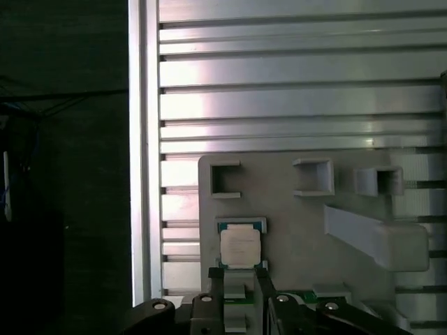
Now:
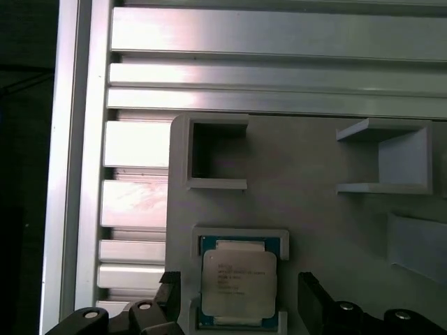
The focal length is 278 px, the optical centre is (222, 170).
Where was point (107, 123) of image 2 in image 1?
[161, 162]
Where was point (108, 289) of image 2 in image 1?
[168, 255]
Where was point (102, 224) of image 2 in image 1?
[162, 219]
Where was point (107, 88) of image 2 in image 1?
[159, 142]
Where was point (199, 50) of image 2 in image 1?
[210, 117]
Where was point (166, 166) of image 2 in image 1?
[196, 185]
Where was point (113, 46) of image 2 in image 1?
[161, 117]
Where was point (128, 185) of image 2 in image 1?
[175, 197]
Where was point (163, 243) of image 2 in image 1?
[197, 228]
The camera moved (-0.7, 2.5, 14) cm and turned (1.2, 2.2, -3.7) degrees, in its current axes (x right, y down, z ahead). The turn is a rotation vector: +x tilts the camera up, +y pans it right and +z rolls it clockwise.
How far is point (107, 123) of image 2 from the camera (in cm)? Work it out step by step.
Same point in image 1: (161, 162)
Lens distortion: small
Corrected for the turn = (161, 162) rotated by (-1.2, -2.2, 3.7) degrees = (150, 163)
Disparity in x = 150 - 107 = 43 px
Pixels from centre = 150 - 222 = -72 px
Depth = (focal length * move right - pixels from centre * move ahead) / disparity = (278 * (-0.7) - (-72) * 14) / 43 = (-194.6 - (-1008)) / 43 = 813.4 / 43 = 18.9 cm
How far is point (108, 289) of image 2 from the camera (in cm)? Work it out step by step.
Same point in image 1: (168, 255)
Lens distortion: small
Corrected for the turn = (168, 255) rotated by (-1.2, -2.2, 3.7) degrees = (151, 258)
Disparity in x = 151 - 108 = 43 px
Pixels from centre = 151 - 222 = -71 px
Depth = (focal length * move right - pixels from centre * move ahead) / disparity = (278 * (-0.7) - (-71) * 14) / 43 = (-194.6 - (-994)) / 43 = 799.4 / 43 = 18.6 cm
